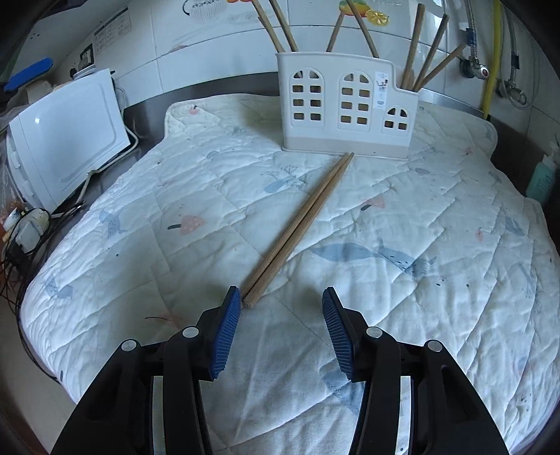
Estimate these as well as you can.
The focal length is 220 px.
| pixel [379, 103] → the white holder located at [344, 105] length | 5 cm |
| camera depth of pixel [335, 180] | 22 cm |
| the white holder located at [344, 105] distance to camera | 23 cm |
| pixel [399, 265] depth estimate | 14 cm |
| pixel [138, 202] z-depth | 23 cm |
